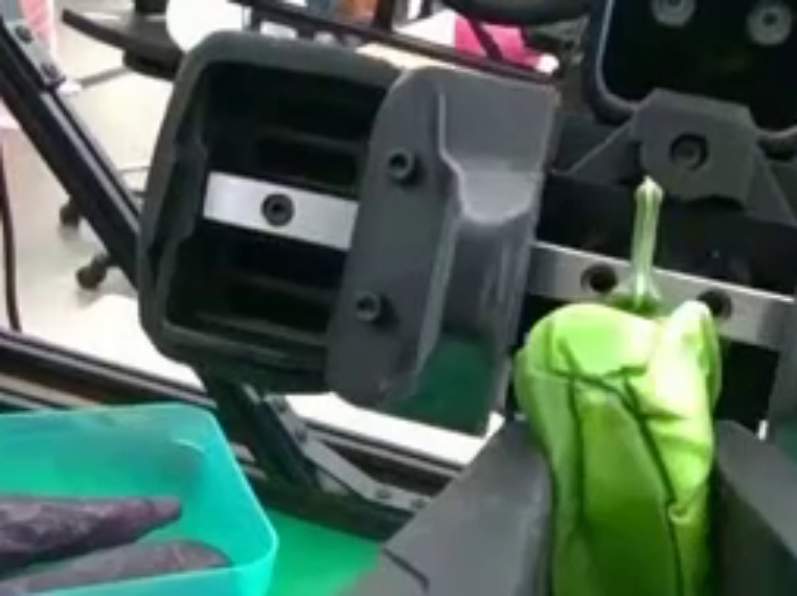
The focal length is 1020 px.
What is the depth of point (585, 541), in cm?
9.7
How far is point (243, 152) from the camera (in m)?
0.19
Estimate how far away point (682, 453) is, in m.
0.10
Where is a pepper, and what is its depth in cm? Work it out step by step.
Location: (622, 481)
Edges: (541, 445), (713, 445)
Size in the image = 713 − 541 = 172 px
Actual size ≈ 1.7 cm
Depth = focal length × actual size ÷ size in the image = 1020 × 1.7 ÷ 172 = 10.1 cm
